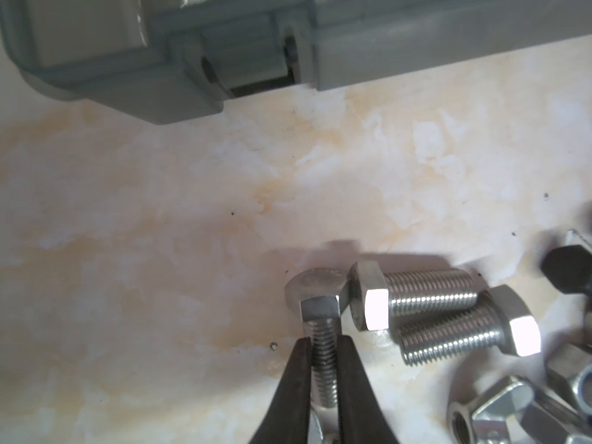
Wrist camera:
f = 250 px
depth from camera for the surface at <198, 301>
11.7 cm

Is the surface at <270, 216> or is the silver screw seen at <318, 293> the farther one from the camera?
the surface at <270, 216>

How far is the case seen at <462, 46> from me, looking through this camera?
8.3 cm

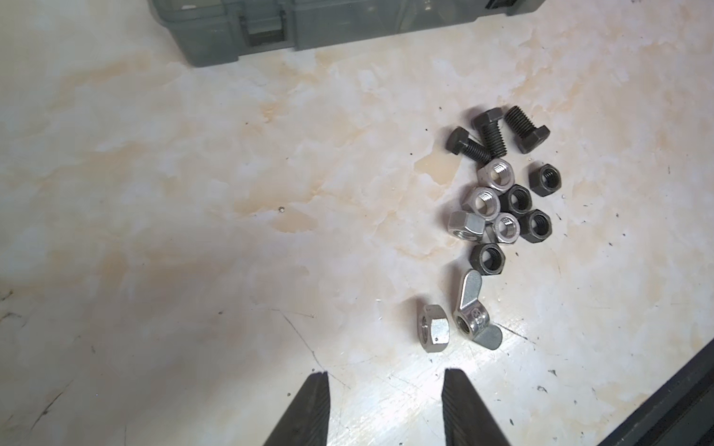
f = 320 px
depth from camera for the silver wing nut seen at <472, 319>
20.0 cm

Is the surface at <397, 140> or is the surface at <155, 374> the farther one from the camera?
the surface at <397, 140>

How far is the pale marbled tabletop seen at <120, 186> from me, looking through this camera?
19.7 cm

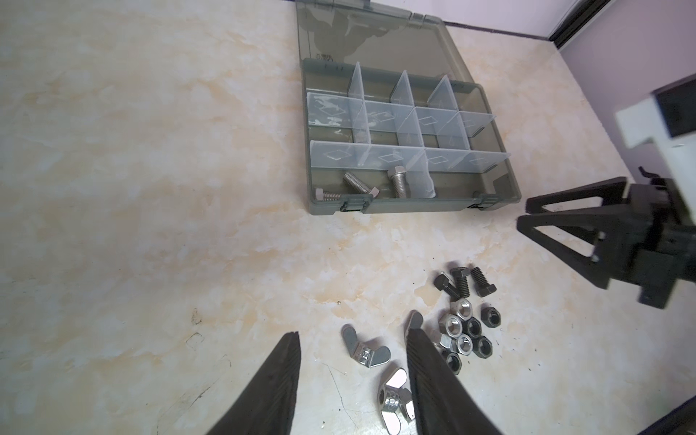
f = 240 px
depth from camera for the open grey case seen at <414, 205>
30.2 cm

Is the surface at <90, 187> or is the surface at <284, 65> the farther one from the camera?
the surface at <284, 65>

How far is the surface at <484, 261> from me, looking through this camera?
34.7 cm

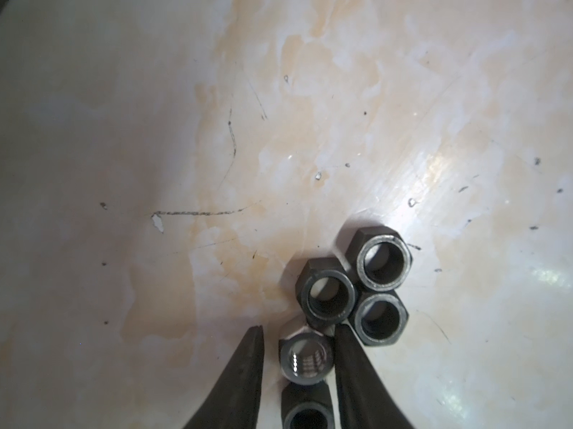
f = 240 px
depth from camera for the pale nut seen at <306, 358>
9.7 cm

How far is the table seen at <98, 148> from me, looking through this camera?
9.3 cm

